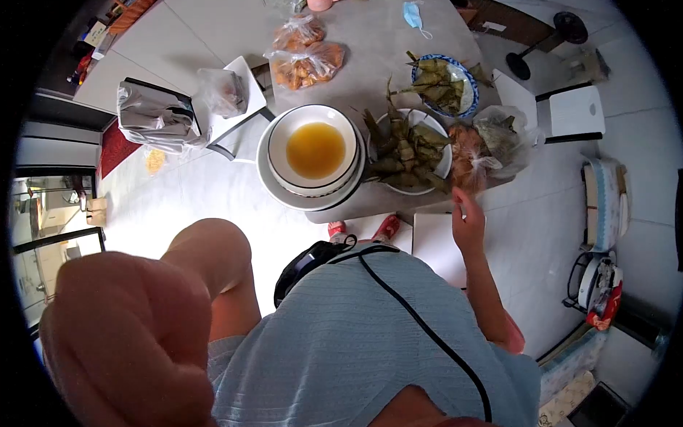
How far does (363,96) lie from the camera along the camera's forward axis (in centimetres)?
60.0

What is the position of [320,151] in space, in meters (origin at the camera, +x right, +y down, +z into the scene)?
(-0.046, -0.135, 0.476)

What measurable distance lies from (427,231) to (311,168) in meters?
0.690

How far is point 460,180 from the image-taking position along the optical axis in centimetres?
56.2

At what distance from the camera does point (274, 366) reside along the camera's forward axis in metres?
0.165

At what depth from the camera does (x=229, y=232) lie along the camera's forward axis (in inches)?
8.66

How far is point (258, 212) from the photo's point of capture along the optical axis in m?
1.443

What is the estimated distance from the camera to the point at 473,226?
37.4cm

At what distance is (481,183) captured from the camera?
1.875ft

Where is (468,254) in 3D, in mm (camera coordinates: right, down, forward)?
(248, 79, 383)

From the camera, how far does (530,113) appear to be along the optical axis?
1.038m

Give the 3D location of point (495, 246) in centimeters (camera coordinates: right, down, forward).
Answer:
(117.2, 24.3, 141.2)

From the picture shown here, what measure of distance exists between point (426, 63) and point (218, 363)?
31.50 inches

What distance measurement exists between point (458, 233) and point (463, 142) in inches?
12.80

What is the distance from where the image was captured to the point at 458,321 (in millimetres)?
233

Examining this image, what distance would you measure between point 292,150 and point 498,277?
69.72 inches
